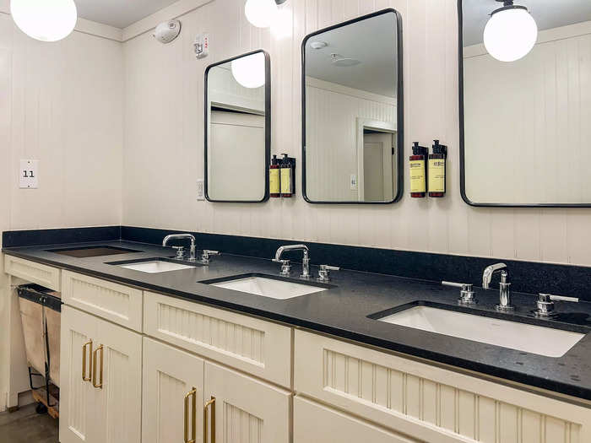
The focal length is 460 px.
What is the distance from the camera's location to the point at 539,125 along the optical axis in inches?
54.7

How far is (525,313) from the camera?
1206 mm

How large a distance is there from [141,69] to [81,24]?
45cm

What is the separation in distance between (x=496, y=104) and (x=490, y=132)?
0.09 metres

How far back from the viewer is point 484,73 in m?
1.51

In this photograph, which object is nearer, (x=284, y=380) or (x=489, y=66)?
(x=284, y=380)

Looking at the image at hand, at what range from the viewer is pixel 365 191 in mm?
1829

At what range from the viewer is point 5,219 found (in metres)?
2.66

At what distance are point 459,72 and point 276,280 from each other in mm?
994

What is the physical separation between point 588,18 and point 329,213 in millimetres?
1101

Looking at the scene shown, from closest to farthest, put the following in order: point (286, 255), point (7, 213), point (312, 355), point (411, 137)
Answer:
point (312, 355) < point (411, 137) < point (286, 255) < point (7, 213)

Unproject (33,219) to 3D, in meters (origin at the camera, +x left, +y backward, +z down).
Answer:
(1.57, -2.77, -0.01)

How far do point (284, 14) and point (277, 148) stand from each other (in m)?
0.61

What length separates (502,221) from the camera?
149 centimetres

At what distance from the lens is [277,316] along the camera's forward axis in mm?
1216

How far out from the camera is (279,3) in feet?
7.04

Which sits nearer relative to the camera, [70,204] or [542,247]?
[542,247]

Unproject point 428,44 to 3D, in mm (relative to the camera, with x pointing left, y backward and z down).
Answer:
(-476, -1654, -634)

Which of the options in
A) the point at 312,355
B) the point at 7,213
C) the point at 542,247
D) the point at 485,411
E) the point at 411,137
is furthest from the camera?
the point at 7,213

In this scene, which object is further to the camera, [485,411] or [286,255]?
[286,255]

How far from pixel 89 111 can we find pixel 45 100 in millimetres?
279

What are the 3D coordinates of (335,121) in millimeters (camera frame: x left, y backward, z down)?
(-167, -1929, -419)

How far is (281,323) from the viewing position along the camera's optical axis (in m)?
1.22
